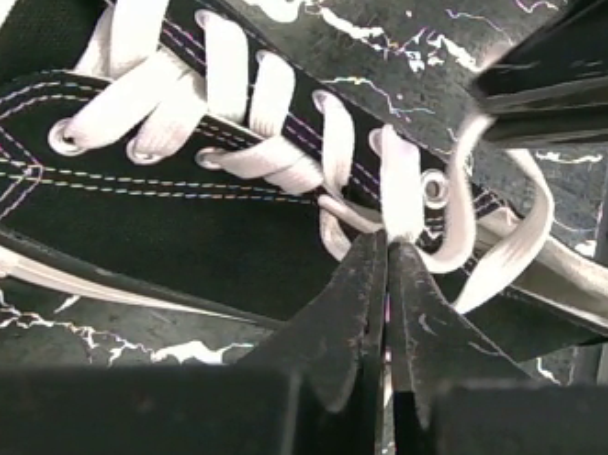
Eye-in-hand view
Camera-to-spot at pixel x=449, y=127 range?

27.0 cm.

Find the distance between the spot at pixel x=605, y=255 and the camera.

32.1 cm.

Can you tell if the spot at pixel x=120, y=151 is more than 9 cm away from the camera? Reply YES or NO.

YES.

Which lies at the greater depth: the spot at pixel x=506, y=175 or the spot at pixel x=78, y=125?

The spot at pixel x=506, y=175.

